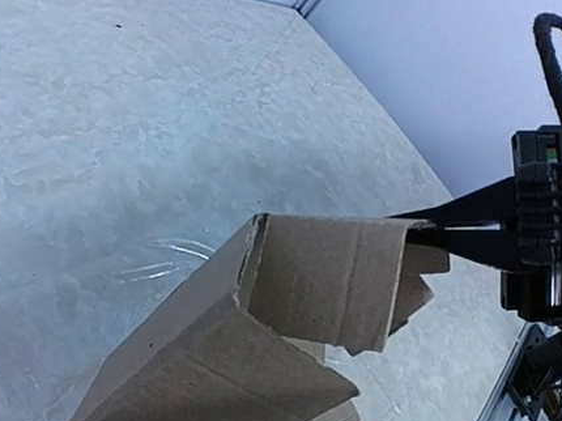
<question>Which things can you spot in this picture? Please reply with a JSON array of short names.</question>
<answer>["cardboard box", "black gripper", "black cable", "pale mottled surface", "plain pale wall"]</answer>
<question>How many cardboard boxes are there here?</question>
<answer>One</answer>
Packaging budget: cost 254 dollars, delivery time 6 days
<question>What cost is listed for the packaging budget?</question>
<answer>254 dollars</answer>
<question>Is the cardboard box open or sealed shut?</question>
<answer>Open</answer>
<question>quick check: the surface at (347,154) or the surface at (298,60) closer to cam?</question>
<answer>The surface at (347,154).</answer>
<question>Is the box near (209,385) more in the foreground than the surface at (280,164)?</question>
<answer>Yes.</answer>
